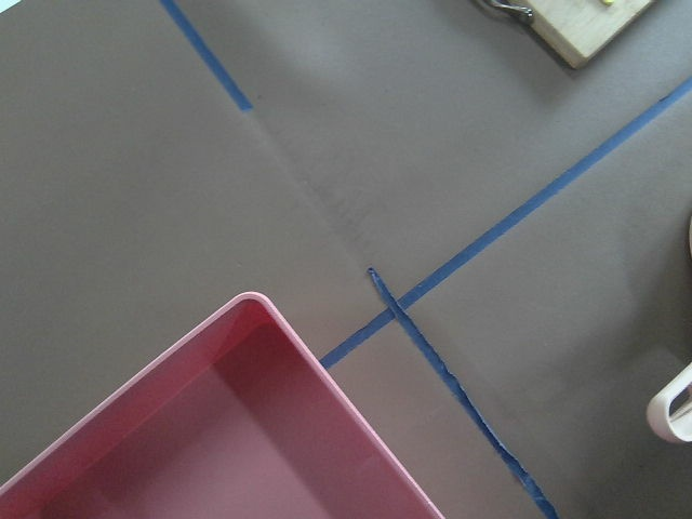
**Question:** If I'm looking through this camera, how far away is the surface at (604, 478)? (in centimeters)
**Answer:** 38.7 centimeters

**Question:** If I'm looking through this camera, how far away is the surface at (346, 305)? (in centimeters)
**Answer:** 39.9 centimeters

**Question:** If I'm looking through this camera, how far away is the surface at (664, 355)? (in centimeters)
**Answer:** 40.3 centimeters

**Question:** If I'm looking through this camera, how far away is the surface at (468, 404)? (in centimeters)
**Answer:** 39.2 centimeters

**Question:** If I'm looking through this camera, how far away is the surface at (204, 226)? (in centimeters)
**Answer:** 40.4 centimeters

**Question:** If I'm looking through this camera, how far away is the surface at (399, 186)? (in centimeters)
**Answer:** 41.5 centimeters

